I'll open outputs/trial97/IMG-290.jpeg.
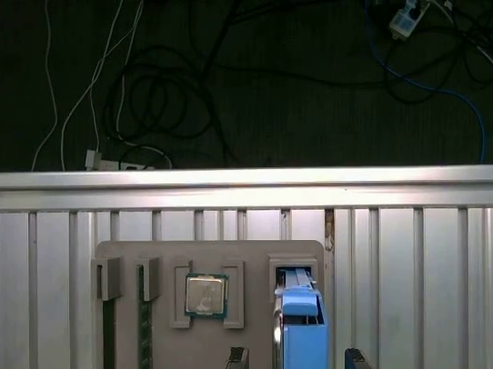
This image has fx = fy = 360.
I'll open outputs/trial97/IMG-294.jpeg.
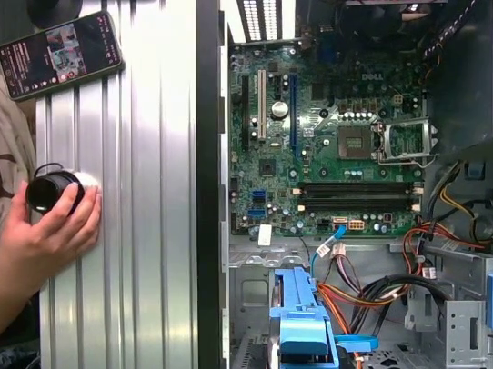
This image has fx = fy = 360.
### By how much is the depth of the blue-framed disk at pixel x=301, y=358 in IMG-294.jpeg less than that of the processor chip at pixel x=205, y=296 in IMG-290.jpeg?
18.1cm.

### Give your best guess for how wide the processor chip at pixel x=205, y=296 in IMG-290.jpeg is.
3.6cm.

